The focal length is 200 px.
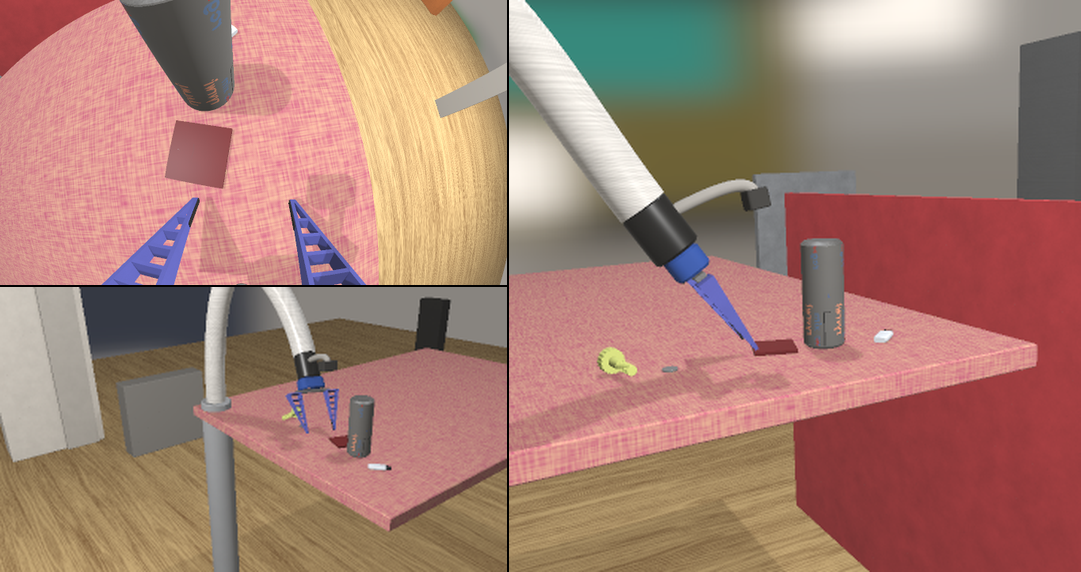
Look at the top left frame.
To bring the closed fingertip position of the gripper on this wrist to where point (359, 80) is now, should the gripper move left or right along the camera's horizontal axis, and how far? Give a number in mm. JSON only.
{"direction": "right", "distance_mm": 697}

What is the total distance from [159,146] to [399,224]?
4.568 ft

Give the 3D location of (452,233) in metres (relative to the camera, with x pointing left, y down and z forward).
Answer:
(-1.733, 0.789, 0.952)

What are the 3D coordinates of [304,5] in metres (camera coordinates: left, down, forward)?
(-0.070, -0.187, 0.218)

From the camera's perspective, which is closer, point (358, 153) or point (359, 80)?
point (358, 153)

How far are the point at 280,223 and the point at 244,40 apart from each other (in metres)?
0.19

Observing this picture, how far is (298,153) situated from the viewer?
180 mm

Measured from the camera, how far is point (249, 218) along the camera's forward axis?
0.546ft

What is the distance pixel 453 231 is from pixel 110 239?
216.7 centimetres

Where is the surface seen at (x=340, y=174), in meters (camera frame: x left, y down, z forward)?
(-0.085, 0.031, 0.179)

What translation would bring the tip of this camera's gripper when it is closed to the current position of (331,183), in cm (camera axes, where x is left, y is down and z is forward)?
(-8.2, -0.7, 2.8)

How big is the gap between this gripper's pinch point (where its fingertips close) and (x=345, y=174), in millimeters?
104

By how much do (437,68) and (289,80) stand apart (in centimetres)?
215.4

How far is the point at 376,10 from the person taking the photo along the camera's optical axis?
1.29m

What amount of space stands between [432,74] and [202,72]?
2.08 m

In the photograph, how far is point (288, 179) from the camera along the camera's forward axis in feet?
0.57

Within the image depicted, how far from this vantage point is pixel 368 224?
17.1 centimetres

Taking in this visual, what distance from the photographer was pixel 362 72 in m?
1.12

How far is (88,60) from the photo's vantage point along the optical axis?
18.6cm

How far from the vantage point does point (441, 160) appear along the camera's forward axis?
1.06 metres

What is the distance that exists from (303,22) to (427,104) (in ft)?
5.37

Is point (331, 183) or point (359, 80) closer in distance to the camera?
point (331, 183)

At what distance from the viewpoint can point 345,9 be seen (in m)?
1.24

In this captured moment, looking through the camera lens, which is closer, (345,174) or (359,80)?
(345,174)
